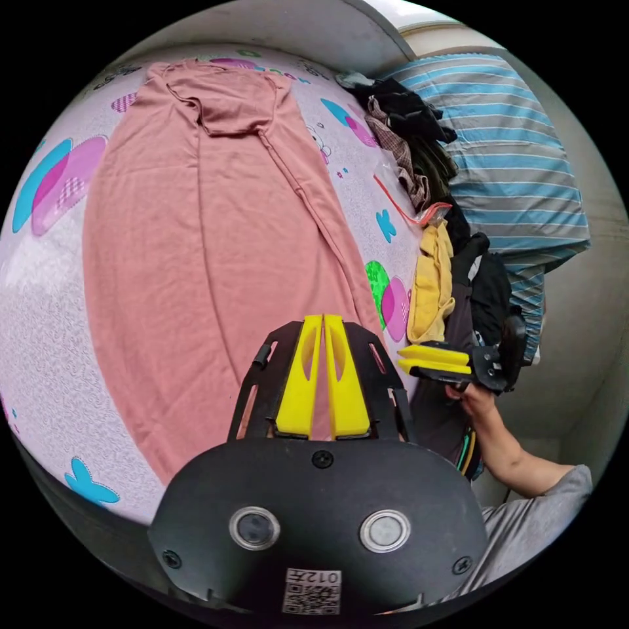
The real-world distance between point column 428, row 289 and point column 192, row 319 is approximately 50.5 centimetres.
Judging by eye, point column 324, row 284 is 24.9 centimetres from the camera.
The distance from the camera to point column 432, row 194 comes out to 51.4 centimetres.
Between point column 192, row 319 and point column 428, row 289, the lens is nearest to point column 192, row 319.
The range from the camera to point column 305, row 448 is 4.9 centimetres.
The camera sees point column 278, row 174 at a depth of 21.4 centimetres.
Point column 351, row 432 sits 6.1 centimetres from the camera.
